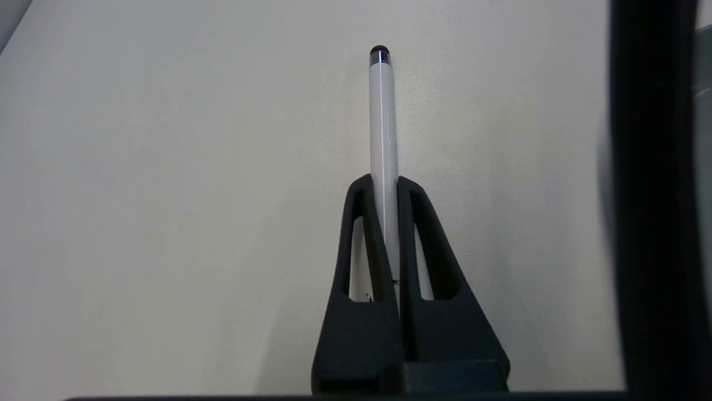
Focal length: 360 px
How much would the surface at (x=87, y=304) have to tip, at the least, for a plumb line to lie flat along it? 90°
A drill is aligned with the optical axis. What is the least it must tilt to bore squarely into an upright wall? 70°
